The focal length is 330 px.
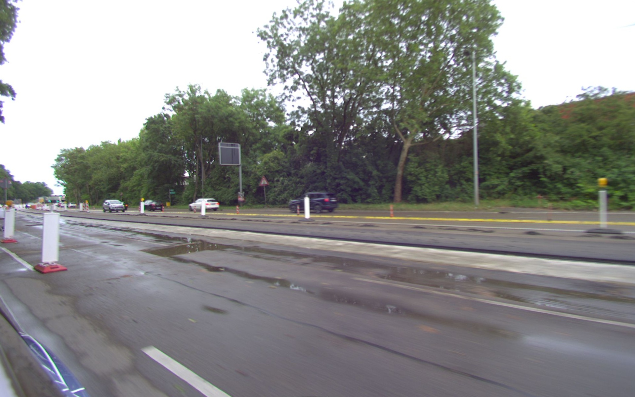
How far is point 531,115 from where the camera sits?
72.0ft

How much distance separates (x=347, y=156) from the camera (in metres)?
34.5

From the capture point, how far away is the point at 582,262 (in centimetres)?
660

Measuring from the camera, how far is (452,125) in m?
24.3

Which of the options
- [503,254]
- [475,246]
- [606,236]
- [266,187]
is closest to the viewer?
[503,254]

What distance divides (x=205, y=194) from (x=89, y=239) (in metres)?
31.3

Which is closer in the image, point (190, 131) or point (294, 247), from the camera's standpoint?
point (294, 247)

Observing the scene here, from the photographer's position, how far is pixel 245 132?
143 feet

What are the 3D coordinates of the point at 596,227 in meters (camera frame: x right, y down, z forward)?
(9.76, 1.01, 11.35)

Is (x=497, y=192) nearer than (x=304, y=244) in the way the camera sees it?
No

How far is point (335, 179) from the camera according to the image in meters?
30.8

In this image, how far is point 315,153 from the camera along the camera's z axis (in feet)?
100

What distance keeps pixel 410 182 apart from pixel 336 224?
40.6 feet

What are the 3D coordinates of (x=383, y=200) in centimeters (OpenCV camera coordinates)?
(599, 26, 2798)

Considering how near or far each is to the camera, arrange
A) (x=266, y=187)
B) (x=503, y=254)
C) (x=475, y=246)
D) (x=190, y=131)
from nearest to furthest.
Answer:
1. (x=503, y=254)
2. (x=475, y=246)
3. (x=266, y=187)
4. (x=190, y=131)

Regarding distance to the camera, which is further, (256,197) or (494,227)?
(256,197)

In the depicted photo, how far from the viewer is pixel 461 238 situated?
32.0 ft

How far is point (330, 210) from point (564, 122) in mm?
17406

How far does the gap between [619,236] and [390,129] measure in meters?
21.4

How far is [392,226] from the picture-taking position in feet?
46.4

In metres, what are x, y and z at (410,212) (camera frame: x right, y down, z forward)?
(6.98, 1.06, 23.53)

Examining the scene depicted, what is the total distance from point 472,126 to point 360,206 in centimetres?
1027

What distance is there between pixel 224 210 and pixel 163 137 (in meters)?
22.1
